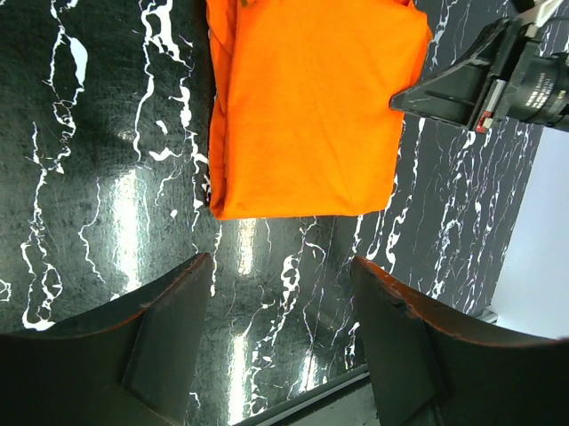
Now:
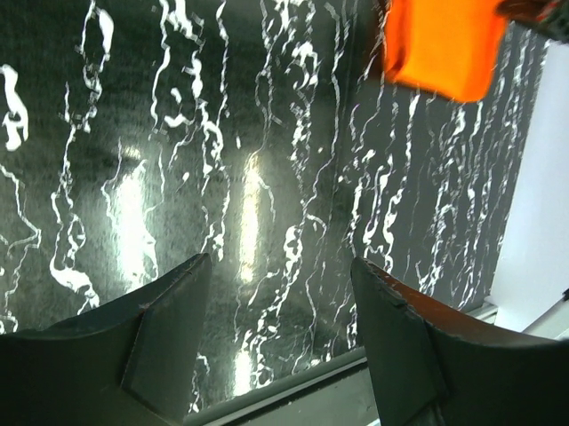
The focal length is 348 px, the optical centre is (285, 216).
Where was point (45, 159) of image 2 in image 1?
[12, 206]
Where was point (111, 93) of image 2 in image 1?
[87, 130]
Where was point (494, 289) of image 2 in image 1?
[495, 299]
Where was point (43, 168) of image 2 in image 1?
[10, 216]
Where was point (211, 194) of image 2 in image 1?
[201, 230]
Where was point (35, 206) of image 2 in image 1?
[2, 258]
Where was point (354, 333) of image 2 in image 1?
[351, 354]
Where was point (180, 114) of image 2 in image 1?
[166, 148]
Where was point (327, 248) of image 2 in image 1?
[326, 274]
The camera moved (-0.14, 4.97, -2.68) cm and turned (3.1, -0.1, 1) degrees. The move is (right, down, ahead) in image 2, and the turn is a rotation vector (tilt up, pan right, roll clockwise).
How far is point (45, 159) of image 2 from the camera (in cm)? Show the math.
Match in image 1: (12, 206)
Lens distortion: small
Corrected for the turn = (12, 206) rotated by (-3.1, 0.1, -1) degrees = (13, 230)
Shift in y = 230 - 159 = 71 px
Pixels from centre = 230 - 216 = 14 px
Depth = (focal length × move down - pixels from centre × move ahead) / shift = (348 × 4.97 - 14 × (-2.68)) / 71 = (1729.56 - (-37.52)) / 71 = 1767.08 / 71 = 24.9 cm
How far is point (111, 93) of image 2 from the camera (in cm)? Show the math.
Match in image 1: (87, 130)
Lens distortion: small
Corrected for the turn = (87, 130) rotated by (-3.1, 0.1, -1) degrees = (89, 153)
Shift in y = 153 - 93 = 60 px
Pixels from centre = 153 - 216 = -63 px
Depth = (focal length × move down - pixels from centre × move ahead) / shift = (348 × 4.97 - (-63) × (-2.68)) / 60 = (1729.56 - 168.84) / 60 = 1560.72 / 60 = 26.0 cm
